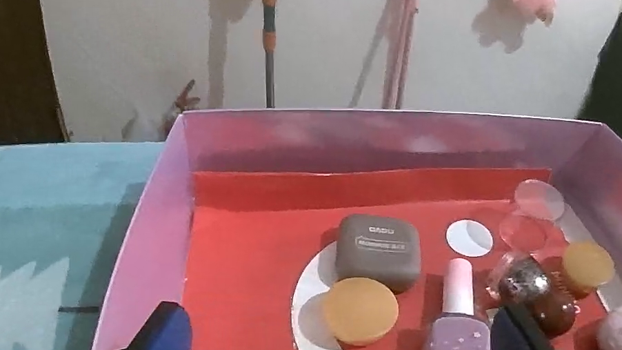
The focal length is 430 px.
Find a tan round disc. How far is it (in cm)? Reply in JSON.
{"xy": [359, 308], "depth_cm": 20.7}
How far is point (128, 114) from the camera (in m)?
1.208
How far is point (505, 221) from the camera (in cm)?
28.2
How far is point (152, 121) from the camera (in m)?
1.239
